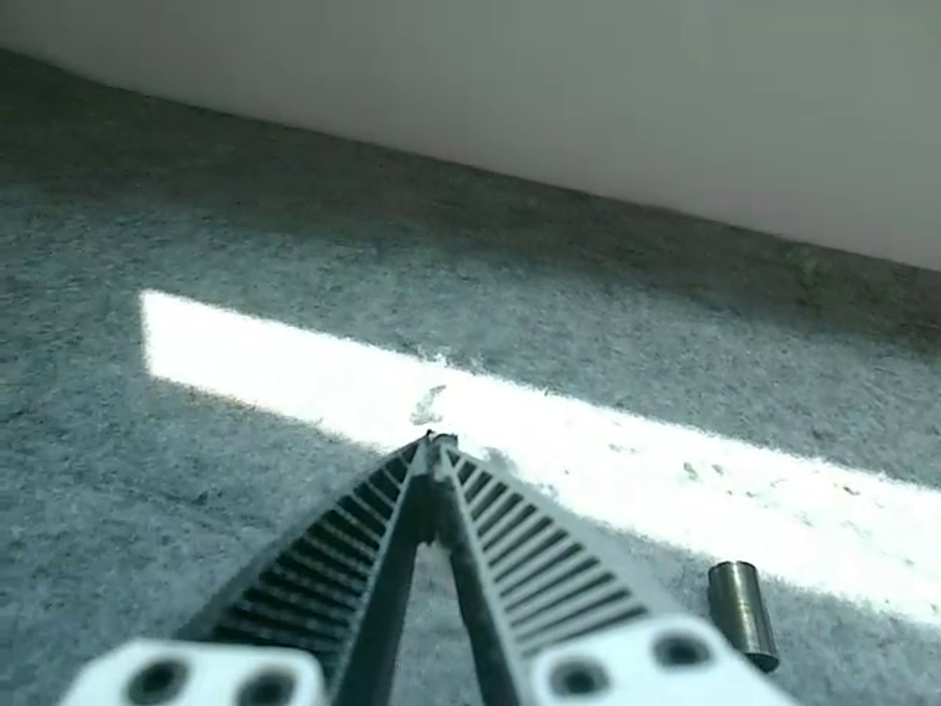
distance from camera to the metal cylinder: 232 mm
